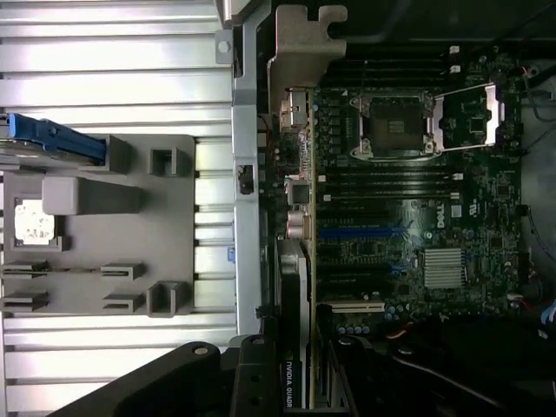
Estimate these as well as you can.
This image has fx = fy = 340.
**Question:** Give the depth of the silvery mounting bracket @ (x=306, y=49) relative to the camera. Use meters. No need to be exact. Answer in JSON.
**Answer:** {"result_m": 0.12}

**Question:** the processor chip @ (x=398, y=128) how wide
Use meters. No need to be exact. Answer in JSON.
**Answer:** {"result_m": 0.06}

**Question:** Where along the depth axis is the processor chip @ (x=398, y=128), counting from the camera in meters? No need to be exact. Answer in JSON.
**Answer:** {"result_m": 0.38}

